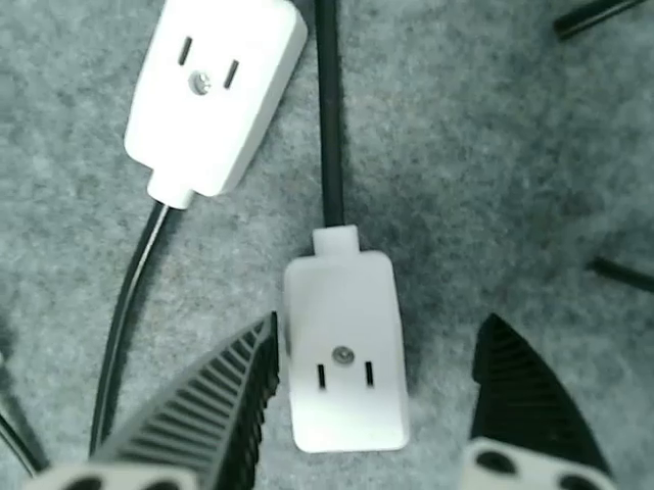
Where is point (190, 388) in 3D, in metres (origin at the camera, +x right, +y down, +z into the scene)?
(-0.027, 0.029, 0.094)

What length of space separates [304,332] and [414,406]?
0.05 m

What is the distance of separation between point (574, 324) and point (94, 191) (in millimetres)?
143

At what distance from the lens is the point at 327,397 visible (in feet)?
0.38

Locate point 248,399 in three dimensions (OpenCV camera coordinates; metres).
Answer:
(-0.016, 0.032, 0.095)

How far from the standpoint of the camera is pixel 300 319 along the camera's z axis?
11.5 cm

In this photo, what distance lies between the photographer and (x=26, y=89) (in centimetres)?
13.3

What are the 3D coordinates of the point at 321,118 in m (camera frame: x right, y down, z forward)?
(-0.001, -0.034, 0.124)

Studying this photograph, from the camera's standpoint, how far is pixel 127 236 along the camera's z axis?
138 mm

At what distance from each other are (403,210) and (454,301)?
0.098 feet

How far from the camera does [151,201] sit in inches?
5.34

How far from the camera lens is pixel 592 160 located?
0.12m

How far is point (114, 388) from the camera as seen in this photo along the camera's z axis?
0.15 m

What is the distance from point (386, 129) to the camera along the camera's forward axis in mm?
124

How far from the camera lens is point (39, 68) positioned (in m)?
0.13

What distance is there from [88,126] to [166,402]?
86 millimetres

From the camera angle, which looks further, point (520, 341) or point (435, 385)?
point (435, 385)

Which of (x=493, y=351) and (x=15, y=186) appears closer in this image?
(x=493, y=351)

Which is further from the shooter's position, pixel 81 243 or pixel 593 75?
pixel 81 243

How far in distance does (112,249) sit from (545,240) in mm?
124

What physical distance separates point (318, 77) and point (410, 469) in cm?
11.8
